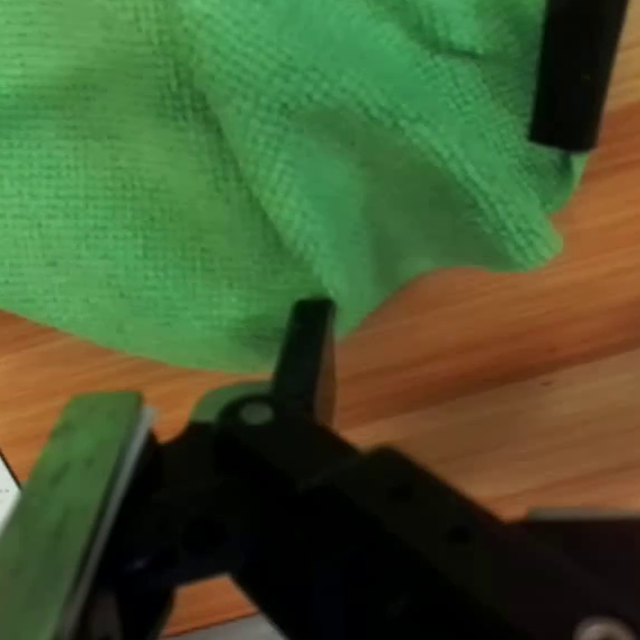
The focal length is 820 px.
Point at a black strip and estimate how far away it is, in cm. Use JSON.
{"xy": [586, 32], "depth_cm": 15.1}
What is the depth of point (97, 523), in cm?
9.1
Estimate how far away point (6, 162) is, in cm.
16.7
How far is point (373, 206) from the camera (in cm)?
17.1
